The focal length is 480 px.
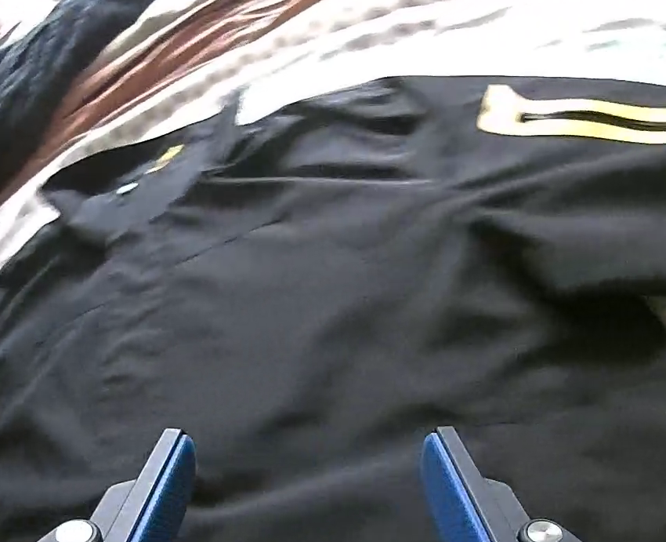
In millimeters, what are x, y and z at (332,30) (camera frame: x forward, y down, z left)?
(528, -289, -3)

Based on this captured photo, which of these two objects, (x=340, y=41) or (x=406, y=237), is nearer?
(x=406, y=237)

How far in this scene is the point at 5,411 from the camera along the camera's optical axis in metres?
0.32

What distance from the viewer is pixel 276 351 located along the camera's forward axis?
26.2cm

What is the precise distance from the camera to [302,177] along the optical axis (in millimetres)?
362

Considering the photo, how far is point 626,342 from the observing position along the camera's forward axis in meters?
0.20

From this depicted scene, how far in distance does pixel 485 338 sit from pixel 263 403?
11.9 cm

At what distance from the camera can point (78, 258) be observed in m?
0.41

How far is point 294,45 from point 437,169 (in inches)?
12.78

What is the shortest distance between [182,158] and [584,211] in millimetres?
363

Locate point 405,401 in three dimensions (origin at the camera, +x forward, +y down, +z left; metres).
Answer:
(0.220, 0.061, -0.035)

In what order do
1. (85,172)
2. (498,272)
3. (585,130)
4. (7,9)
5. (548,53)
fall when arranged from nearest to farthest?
(498,272) < (585,130) < (548,53) < (85,172) < (7,9)

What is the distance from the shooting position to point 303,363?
25.0cm

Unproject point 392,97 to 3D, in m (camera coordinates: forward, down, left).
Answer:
(0.386, -0.146, -0.050)

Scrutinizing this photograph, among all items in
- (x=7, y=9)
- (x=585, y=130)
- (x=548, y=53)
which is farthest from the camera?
(x=7, y=9)

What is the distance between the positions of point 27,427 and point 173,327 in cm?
14.8

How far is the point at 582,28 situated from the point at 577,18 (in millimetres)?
24

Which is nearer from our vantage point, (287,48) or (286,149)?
(286,149)

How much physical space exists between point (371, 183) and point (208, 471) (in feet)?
0.69

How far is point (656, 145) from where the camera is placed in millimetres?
258

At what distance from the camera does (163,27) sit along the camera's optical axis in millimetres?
664

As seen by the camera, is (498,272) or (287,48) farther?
(287,48)

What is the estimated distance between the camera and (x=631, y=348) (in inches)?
7.65
